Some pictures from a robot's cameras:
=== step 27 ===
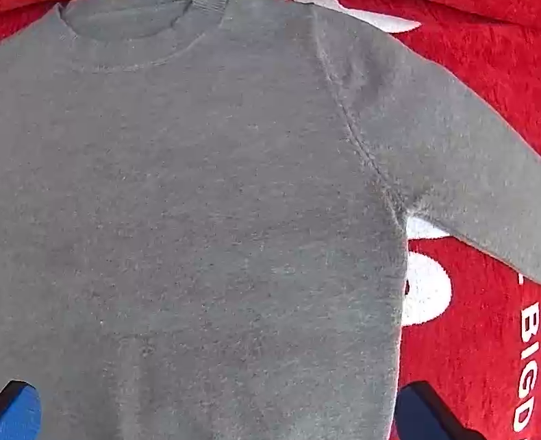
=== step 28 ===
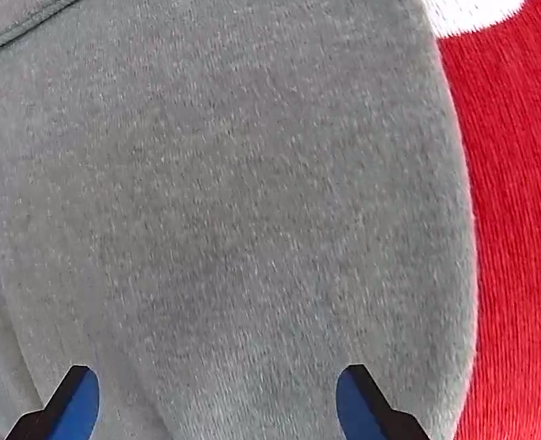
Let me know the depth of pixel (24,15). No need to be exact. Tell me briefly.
193 mm or so.
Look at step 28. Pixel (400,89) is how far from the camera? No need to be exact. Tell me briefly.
Looks like 129 mm.
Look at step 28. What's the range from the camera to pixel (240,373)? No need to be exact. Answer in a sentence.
Pixel (240,373) sits about 152 mm away.
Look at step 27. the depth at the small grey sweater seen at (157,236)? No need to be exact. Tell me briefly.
Around 320 mm.
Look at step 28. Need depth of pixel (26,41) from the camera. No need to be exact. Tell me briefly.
191 mm, roughly.
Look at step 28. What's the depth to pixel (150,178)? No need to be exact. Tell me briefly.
157 mm, roughly.
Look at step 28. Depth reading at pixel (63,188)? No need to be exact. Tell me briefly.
176 mm.
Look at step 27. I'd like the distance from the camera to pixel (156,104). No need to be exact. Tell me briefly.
About 338 mm from the camera.
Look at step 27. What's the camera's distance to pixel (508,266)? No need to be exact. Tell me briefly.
Around 362 mm.
